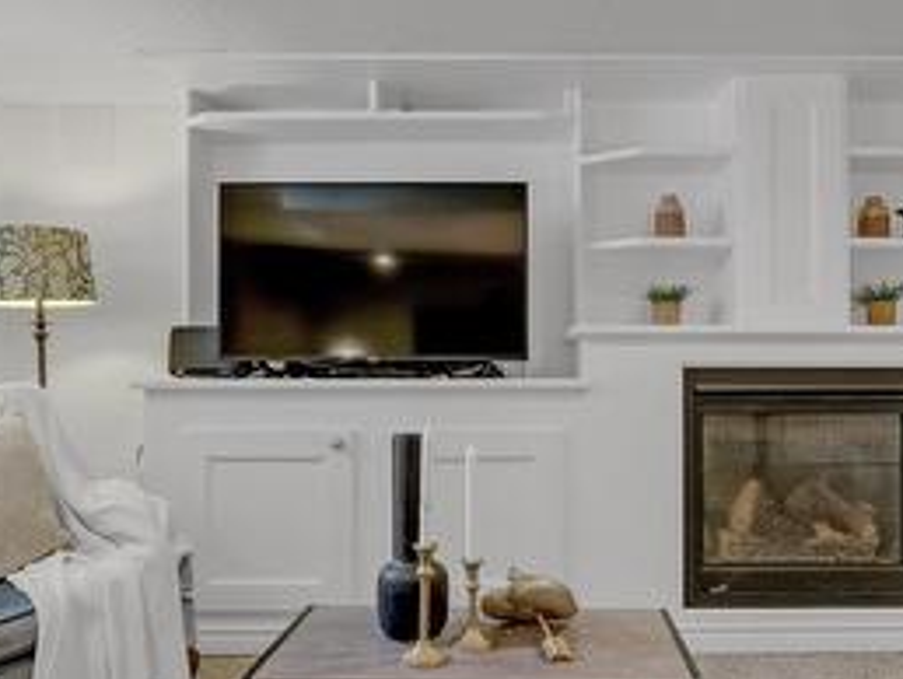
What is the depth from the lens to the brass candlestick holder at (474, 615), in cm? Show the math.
Edge pixels: (479, 559), (470, 652)
Actual span parallel to the image plane ≈ 18.7 cm
Span in pixels = √((479 − 470)² + (652 − 559)²) = 93 px
Focal length ≈ 1050 px
Depth = focal length × actual span / span in pixels = 1050 × 18.7 / 93 = 211.1 cm
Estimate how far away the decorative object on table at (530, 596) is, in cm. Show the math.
Edge pixels: (482, 593), (578, 610)
Actual span parallel to the image plane ≈ 19.8 cm
Span in pixels = √((578 − 482)² + (610 − 593)²) = 97 px
Depth = focal length × actual span / span in pixels = 1050 × 19.8 / 97 = 214.3 cm
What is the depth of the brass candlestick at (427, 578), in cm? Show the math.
Edge pixels: (434, 542), (417, 668)
Actual span parallel to the image plane ≈ 24.4 cm
Span in pixels = √((434 − 417)² + (668 − 542)²) = 127 px
Depth = focal length × actual span / span in pixels = 1050 × 24.4 / 127 = 201.7 cm
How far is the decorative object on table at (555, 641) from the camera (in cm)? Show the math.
Edge pixels: (550, 619), (550, 661)
Actual span parallel to the image plane ≈ 7.9 cm
Span in pixels = 661 − 619 = 42 px
Depth = focal length × actual span / span in pixels = 1050 × 7.9 / 42 = 197.5 cm
